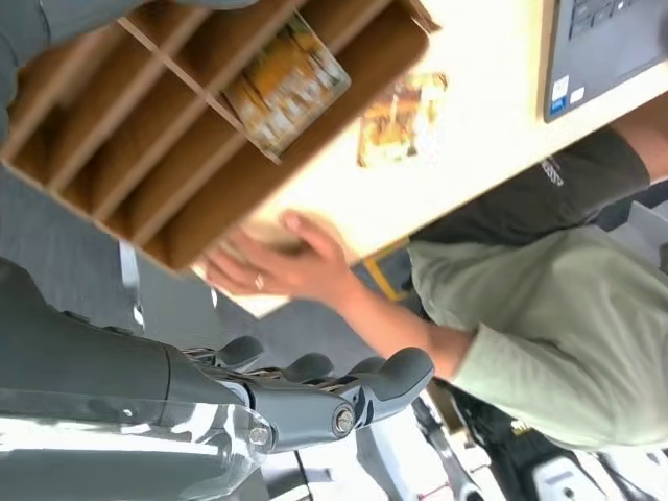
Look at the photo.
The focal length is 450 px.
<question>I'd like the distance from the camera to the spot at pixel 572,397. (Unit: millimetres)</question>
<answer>571 millimeters</answer>
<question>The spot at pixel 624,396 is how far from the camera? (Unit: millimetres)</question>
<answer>576 millimeters</answer>
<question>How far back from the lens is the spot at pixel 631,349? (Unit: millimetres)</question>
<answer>600 millimeters</answer>
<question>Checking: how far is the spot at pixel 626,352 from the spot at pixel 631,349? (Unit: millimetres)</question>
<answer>10 millimeters</answer>
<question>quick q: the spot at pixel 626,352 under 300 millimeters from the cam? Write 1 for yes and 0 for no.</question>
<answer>0</answer>
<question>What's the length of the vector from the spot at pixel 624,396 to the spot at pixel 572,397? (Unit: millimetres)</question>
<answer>68 millimeters</answer>
